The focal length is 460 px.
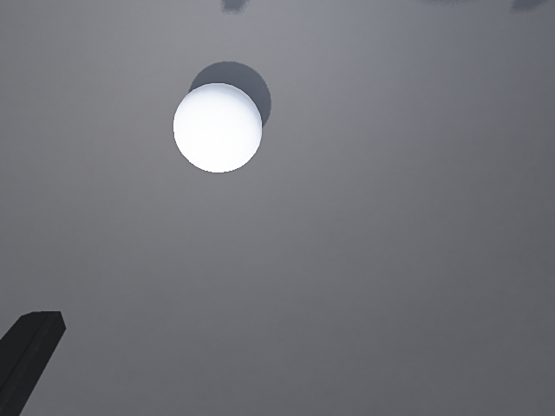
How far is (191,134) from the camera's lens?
0.634ft

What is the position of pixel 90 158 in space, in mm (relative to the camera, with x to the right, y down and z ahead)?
(-98, -26, 242)

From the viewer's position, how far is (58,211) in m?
0.261

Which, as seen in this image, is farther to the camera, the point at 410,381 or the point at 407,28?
the point at 410,381

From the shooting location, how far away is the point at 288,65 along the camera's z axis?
0.702ft

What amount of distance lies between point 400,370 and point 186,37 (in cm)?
26.0

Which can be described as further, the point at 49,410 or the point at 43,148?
the point at 49,410

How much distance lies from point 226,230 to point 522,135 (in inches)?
6.41

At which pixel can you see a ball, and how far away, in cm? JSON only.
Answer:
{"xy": [218, 127], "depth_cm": 19.1}

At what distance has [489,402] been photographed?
345mm

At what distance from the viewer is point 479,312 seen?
0.296 m

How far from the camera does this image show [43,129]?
0.234 meters

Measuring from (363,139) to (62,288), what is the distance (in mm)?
207

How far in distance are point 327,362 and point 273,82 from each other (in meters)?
0.203

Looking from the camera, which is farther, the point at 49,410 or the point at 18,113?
the point at 49,410

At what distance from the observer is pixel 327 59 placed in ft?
0.696

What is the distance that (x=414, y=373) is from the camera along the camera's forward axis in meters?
0.330

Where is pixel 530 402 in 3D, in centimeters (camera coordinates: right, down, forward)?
(18.8, 14.5, 34.4)
